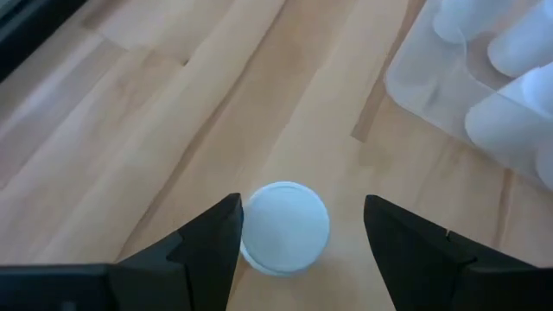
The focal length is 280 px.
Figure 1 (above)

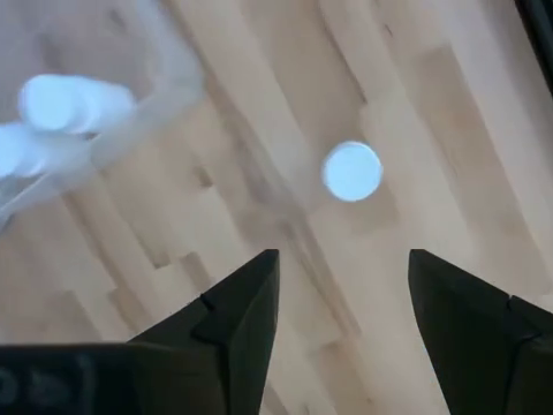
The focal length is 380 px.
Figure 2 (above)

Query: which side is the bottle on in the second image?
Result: Left
